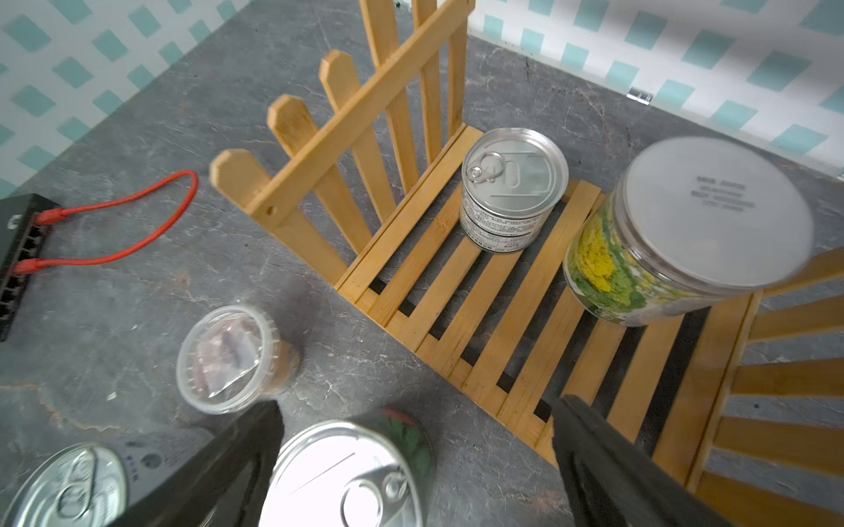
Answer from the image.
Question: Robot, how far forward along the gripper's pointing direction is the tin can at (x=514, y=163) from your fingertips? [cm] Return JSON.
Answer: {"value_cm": 16.7}

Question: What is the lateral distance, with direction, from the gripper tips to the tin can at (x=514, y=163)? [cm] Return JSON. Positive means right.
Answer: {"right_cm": 7.3}

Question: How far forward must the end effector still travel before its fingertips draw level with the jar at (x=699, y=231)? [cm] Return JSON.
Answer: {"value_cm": 7.8}

